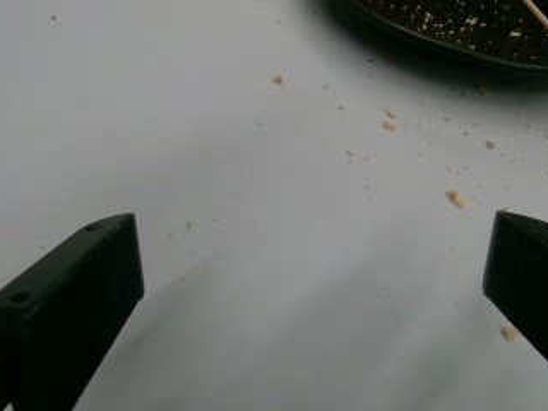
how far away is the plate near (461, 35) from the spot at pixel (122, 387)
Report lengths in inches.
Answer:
8.1 in.
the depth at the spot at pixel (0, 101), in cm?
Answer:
15.5 cm.
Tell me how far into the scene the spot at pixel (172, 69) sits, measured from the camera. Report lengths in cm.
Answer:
17.2 cm.
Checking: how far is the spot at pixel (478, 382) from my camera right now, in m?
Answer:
0.105 m.
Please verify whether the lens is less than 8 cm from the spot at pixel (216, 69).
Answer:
Nope.
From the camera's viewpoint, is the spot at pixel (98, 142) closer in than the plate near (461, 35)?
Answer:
Yep.
